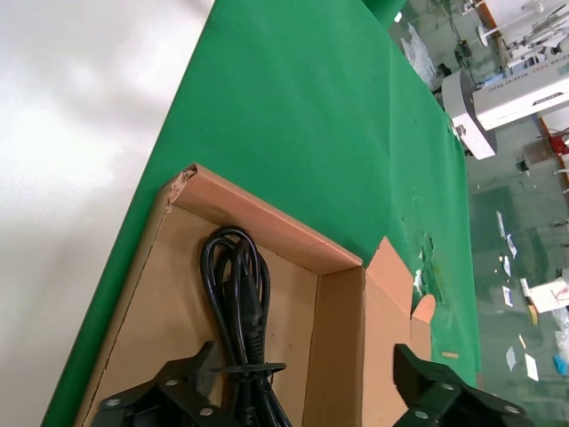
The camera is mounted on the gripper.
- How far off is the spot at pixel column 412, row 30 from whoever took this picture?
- 291.5 centimetres
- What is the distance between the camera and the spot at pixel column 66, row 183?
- 20.0 centimetres
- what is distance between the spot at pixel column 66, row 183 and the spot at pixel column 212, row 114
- 13.2 centimetres
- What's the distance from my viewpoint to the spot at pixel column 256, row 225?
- 26.5 centimetres
